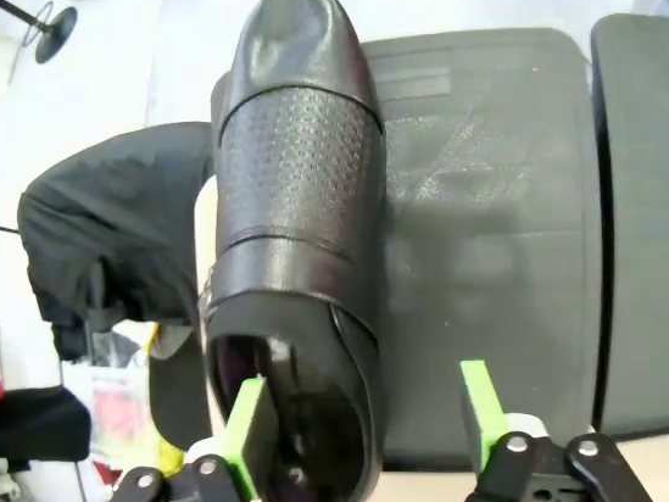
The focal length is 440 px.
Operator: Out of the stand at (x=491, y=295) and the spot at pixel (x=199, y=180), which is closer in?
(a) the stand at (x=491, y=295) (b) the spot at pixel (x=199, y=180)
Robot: a
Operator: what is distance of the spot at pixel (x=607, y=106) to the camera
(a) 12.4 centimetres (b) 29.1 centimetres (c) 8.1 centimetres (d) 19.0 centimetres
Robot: d
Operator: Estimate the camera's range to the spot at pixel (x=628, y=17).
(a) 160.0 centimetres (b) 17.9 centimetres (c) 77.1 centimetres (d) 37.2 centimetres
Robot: b
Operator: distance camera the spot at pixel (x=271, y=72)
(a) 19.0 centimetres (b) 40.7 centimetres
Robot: a
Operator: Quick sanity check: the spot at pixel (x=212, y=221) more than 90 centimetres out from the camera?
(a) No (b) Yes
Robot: a
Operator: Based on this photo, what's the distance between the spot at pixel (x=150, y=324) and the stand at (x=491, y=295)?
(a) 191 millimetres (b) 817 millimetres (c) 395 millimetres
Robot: b
